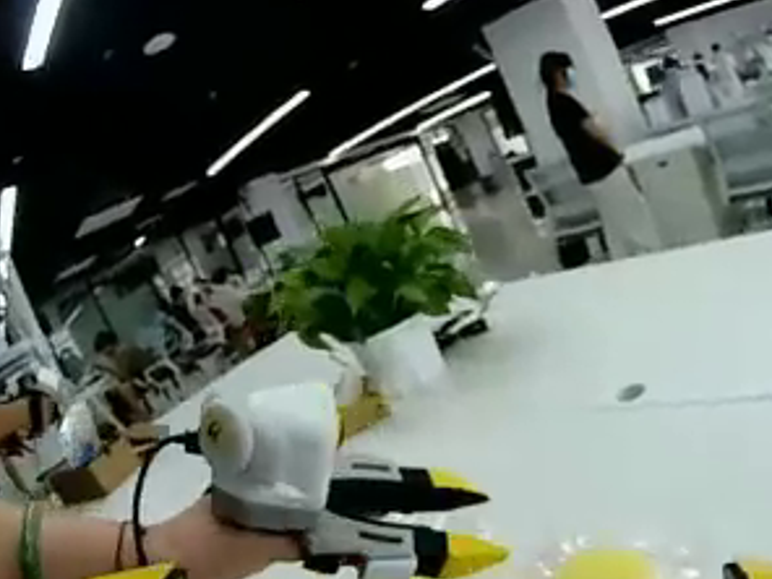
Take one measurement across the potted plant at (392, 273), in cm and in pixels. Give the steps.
Physical size: about 26.6 cm
Opposite edges: (347, 343), (429, 216)
Size in the image = sqrt((429 - 347)^2 + (343 - 216)^2) = 151 px
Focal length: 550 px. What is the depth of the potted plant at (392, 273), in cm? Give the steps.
Depth = focal length * physical size / size in the image = 550 * 26.6 / 151 = 96.9 cm
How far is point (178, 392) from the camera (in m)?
5.230
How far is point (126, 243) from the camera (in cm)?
535.6
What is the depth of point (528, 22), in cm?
514.4
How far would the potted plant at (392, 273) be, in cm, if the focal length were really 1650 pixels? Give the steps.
Depth = focal length * physical size / size in the image = 1650 * 26.6 / 151 = 290.7 cm
